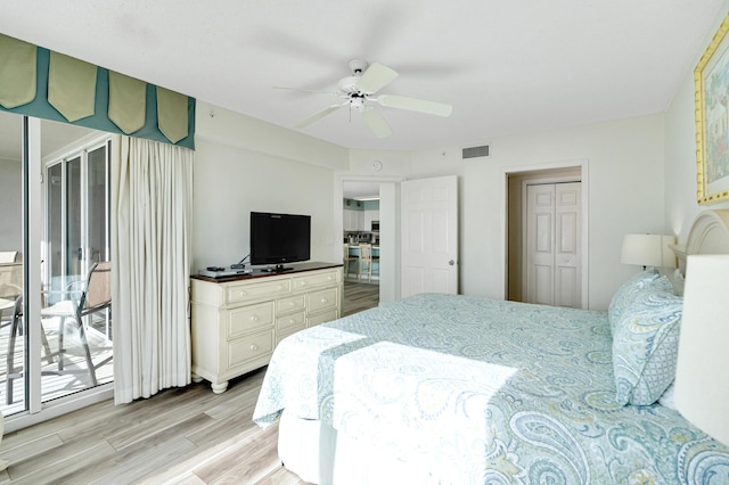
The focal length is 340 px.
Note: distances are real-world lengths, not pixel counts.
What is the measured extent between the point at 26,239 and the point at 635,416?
342cm

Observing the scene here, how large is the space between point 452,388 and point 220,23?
217cm

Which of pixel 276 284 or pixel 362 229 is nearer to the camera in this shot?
pixel 276 284

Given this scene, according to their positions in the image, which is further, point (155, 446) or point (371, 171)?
point (371, 171)

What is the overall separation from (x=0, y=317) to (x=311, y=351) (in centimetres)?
220

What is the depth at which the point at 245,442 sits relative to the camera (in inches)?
84.0

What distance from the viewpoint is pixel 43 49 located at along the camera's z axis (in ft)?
7.13

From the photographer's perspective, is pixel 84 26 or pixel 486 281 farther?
pixel 486 281

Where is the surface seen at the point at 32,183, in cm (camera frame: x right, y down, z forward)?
(-224, -40, 231)

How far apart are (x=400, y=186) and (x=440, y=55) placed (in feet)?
9.64

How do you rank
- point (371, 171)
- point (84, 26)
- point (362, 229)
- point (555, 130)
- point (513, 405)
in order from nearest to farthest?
point (513, 405) < point (84, 26) < point (555, 130) < point (371, 171) < point (362, 229)

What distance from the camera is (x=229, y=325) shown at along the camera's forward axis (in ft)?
9.33

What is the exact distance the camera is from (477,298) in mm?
2973

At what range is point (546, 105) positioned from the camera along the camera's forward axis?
10.2 ft

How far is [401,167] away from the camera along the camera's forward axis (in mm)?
4863

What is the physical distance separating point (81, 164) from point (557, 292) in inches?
223

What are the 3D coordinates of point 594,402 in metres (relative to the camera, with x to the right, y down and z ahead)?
(0.81, 0.57, 1.21)

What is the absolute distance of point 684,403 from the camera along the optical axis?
527 mm

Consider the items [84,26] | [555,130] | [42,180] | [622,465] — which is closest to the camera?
[622,465]

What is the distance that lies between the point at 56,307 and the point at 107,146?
4.14 feet

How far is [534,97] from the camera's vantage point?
292 centimetres

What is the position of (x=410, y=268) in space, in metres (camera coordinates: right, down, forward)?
(0.64, 0.36, 4.78)

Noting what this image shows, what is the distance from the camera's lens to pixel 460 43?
208 cm
